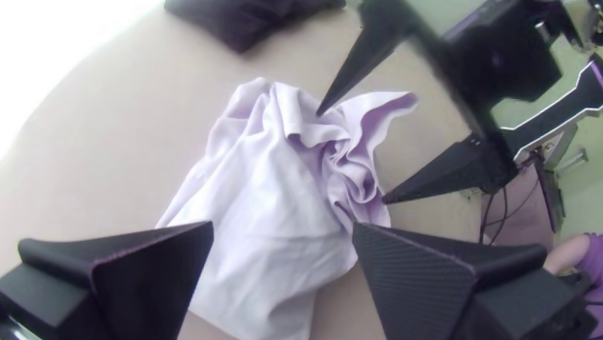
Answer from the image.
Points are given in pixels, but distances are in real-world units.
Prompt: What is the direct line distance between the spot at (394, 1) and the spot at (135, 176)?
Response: They're about 0.284 meters apart.

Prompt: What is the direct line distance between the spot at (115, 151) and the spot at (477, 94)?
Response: They're about 0.339 meters apart.

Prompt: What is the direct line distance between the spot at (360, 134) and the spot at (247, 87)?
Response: They're about 0.140 meters apart.

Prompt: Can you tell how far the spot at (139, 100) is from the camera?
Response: Close to 0.266 meters.

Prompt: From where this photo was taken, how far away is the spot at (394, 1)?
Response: Somewhere near 0.128 meters.

